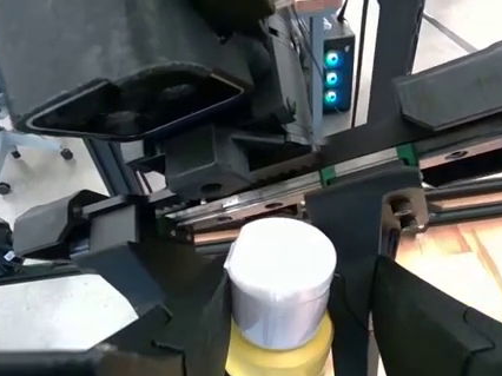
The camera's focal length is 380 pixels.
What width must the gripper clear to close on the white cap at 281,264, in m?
0.022m
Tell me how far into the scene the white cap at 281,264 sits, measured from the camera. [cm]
8.9cm
